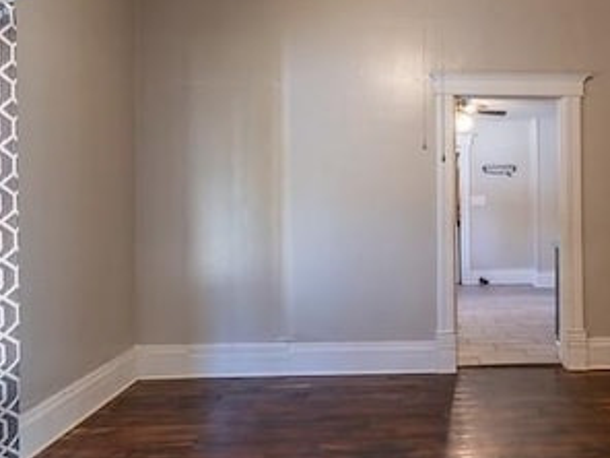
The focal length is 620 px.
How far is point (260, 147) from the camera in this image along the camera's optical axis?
4.56m

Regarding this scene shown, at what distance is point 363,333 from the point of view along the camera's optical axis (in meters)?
4.56

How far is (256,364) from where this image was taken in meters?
4.63

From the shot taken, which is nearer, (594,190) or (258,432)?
(258,432)

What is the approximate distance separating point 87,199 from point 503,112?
6619mm

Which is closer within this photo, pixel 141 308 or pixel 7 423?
pixel 7 423

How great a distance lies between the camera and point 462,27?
4.33m

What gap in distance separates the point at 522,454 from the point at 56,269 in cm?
260

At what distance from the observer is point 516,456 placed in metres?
2.96

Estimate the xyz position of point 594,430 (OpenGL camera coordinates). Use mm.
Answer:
(1568, -1093, -3200)

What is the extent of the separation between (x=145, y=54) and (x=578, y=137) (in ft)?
10.4

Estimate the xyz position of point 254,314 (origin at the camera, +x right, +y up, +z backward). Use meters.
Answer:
(-0.32, -0.60, -4.63)

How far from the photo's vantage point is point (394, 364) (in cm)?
452

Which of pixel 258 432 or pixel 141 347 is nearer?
pixel 258 432

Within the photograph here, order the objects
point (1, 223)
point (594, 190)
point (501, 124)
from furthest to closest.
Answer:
1. point (501, 124)
2. point (594, 190)
3. point (1, 223)

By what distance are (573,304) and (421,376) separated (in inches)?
48.7

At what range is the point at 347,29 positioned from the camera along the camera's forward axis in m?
4.44

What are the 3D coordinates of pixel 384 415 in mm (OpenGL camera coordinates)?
(481, -1079, -3666)

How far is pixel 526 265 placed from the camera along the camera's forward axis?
30.9 ft

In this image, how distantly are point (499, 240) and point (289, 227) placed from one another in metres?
5.90

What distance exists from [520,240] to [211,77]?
21.3ft

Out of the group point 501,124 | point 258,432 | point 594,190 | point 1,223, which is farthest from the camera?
point 501,124

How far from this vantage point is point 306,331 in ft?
15.1
